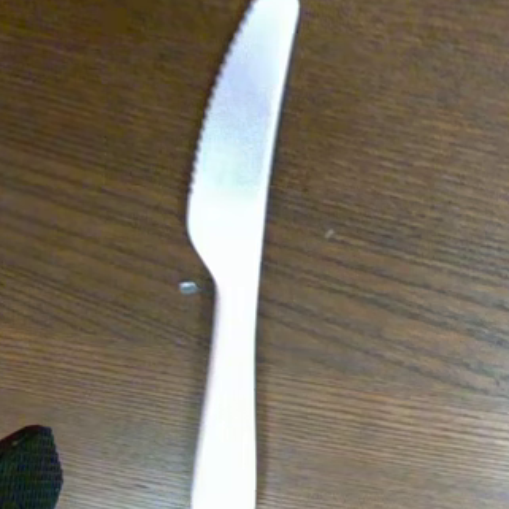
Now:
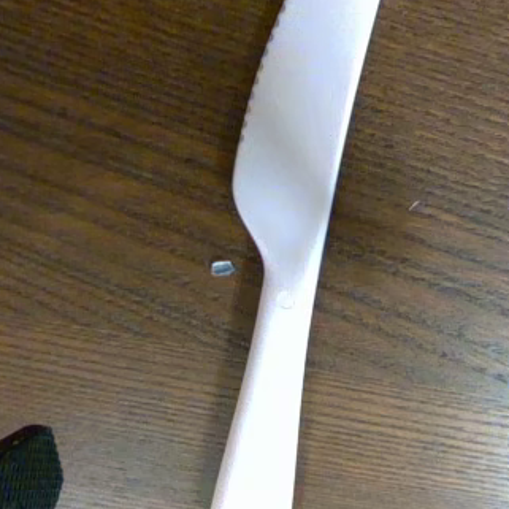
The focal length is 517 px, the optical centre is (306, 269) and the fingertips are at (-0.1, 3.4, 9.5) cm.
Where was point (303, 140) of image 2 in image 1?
[237, 187]
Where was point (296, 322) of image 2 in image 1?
[243, 328]
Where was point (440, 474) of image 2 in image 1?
[375, 450]
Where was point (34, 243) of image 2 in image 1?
[51, 273]
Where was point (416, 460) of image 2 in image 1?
[355, 438]
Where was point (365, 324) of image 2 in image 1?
[302, 328]
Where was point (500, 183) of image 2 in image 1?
[396, 213]
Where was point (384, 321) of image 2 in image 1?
[316, 325]
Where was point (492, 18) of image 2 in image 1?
[374, 88]
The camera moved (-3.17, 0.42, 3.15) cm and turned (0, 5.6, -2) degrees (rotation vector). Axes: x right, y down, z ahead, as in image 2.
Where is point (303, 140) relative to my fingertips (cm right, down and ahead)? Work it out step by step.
Match in image 1: (237, 187)
Lens distortion: small
Corrected for the turn = (237, 187) rotated by (0, -5.6, 2) degrees = (188, 182)
Parallax in x = 188 - 303 = -115 px
Pixels from centre = 188 - 306 = -118 px
Depth = (focal length * move right - pixels from centre * move ahead) / parallax = (517 * (-3.17) - (-118) * 3.15) / (-115) = (-1638.89 - (-371.7)) / (-115) = -1267.19 / (-115) = 11.0 cm
Right of the camera = (x - centre x) * depth / focal length = (303 - 306) * 11.0 / 517 = -0.1 cm
Down from the camera = (y - centre y) * depth / focal length = (140 - 269) * 11.0 / 517 = -2.7 cm
Offset = (right, down, depth) - fingertips = (-0.1, -2.7, 11.0) - (-0.1, 3.4, 9.5) = (0.0, -6.1, 1.5) cm
Between the fingers? no
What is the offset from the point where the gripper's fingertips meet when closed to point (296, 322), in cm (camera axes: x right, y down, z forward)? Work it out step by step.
Match in image 1: (243, 328)
Lens distortion: small
Corrected for the turn = (243, 328) rotated by (0, -5.6, 2) degrees = (189, 326)
Parallax in x = 189 - 296 = -107 px
Pixels from centre = 189 - 306 = -117 px
Depth = (focal length * move right - pixels from centre * move ahead) / parallax = (517 * (-3.17) - (-117) * 3.15) / (-107) = (-1638.89 - (-368.55)) / (-107) = -1270.34 / (-107) = 11.9 cm
Right of the camera = (x - centre x) * depth / focal length = (296 - 306) * 11.9 / 517 = -0.2 cm
Down from the camera = (y - centre y) * depth / focal length = (322 - 269) * 11.9 / 517 = 1.2 cm
Offset = (right, down, depth) - fingertips = (-0.2, 1.2, 11.9) - (-0.1, 3.4, 9.5) = (-0.1, -2.2, 2.4) cm
Between the fingers? no
